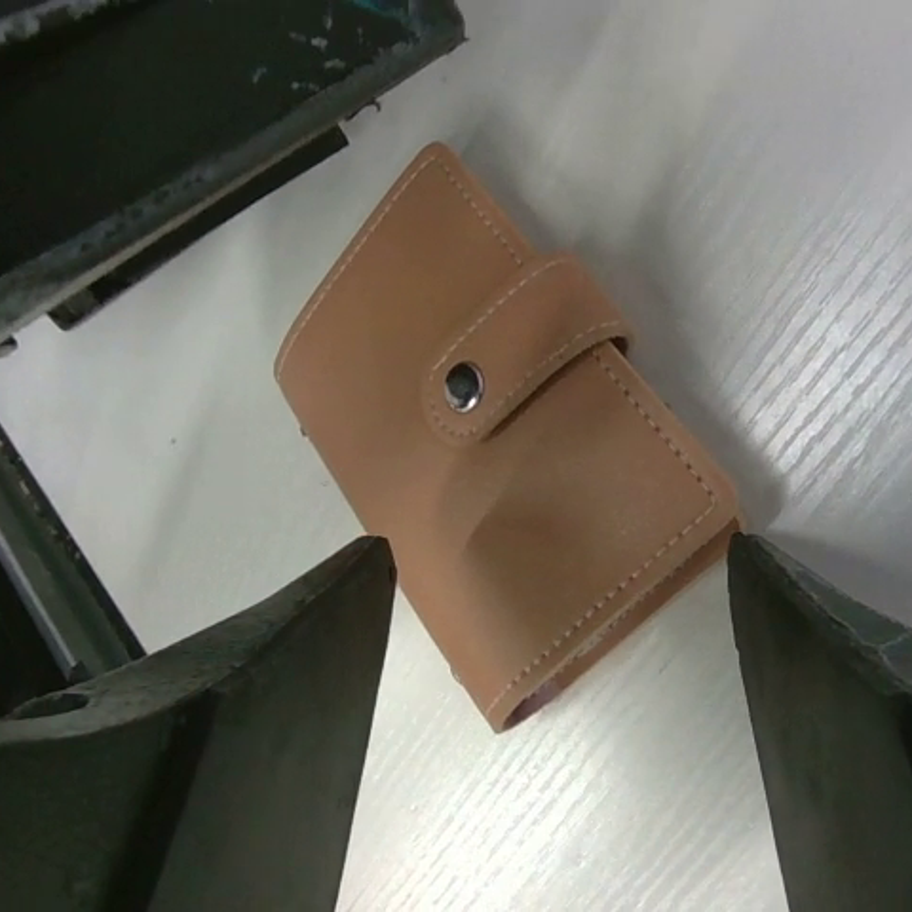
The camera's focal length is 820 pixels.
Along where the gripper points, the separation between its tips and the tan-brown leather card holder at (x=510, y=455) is 1.9 cm.
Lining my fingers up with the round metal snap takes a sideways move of 1.8 cm to the left.
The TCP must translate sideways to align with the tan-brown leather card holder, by 0.9 cm to the left.
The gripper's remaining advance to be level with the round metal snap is 3.0 cm.
